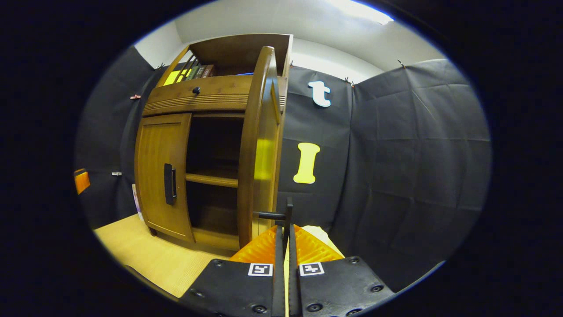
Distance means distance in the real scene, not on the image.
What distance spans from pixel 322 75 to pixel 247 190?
129.8cm

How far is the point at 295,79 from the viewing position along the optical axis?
0.944m

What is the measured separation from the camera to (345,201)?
100.4cm

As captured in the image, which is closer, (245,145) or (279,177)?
(245,145)

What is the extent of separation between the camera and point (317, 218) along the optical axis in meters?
1.065

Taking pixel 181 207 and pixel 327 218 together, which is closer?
pixel 181 207

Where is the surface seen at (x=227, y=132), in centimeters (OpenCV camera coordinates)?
(-29.3, -18.1, 70.2)

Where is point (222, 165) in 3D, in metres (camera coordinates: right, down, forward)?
(-0.320, 0.020, 0.705)

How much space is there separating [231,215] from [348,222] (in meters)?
0.859

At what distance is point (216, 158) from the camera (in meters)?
0.700

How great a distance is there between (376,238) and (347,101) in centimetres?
122.4

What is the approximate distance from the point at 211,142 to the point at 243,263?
0.751 meters

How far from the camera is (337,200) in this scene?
42.09 inches

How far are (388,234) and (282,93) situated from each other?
3.272 ft

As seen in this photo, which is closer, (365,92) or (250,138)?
(250,138)

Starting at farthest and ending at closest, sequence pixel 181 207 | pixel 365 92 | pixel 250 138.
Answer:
1. pixel 365 92
2. pixel 181 207
3. pixel 250 138

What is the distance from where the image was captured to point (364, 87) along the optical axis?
2.904 ft

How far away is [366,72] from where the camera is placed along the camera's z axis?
1.116 meters

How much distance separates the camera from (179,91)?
334 millimetres

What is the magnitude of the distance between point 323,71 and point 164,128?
1343 mm

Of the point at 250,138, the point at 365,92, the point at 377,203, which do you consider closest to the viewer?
the point at 250,138

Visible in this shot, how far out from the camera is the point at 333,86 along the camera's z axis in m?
1.008

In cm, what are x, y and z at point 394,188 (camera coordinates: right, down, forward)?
(66.0, 17.4, 62.0)
